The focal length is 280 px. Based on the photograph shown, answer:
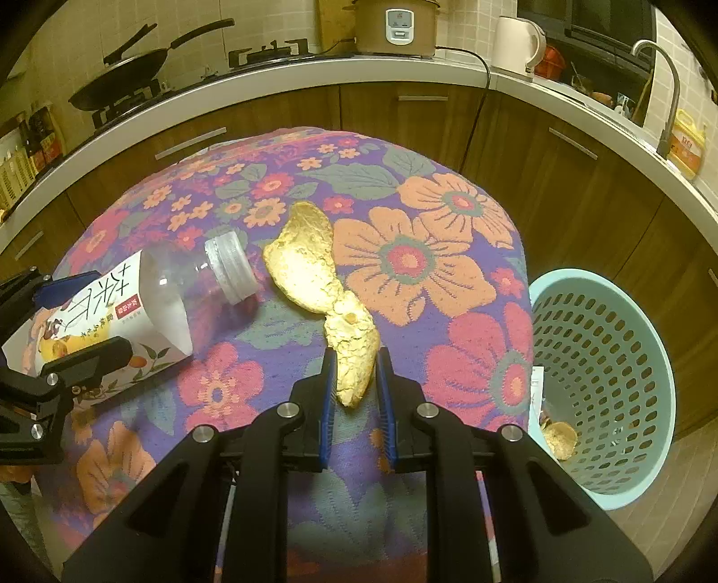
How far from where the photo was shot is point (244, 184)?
274mm

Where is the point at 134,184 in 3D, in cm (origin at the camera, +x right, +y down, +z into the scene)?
(-42.5, -20.5, 36.7)

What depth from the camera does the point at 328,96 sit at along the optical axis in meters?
0.439

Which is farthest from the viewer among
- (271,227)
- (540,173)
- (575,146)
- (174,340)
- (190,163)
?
(540,173)

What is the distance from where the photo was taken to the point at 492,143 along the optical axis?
25.69 inches

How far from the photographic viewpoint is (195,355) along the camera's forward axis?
0.149m

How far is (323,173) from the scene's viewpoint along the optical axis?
0.901 feet

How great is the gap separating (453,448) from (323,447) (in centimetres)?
3.6

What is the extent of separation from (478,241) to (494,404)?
126 millimetres

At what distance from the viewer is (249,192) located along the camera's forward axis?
0.262 meters

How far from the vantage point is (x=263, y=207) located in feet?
0.793

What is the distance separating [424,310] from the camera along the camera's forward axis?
164 millimetres

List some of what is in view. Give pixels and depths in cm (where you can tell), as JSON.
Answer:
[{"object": "golden peel", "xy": [310, 268], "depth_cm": 16.8}, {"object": "floral-clothed desk", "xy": [449, 277], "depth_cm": 17.9}, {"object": "pale-blue perforated plastic basket", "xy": [627, 323]}]

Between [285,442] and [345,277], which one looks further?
[345,277]

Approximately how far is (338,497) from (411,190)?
24.5cm

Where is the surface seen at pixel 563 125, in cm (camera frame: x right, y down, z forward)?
(47.8, -38.8, 41.8)

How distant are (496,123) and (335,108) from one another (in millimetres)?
468

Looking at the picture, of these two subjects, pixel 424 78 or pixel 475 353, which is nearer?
pixel 475 353
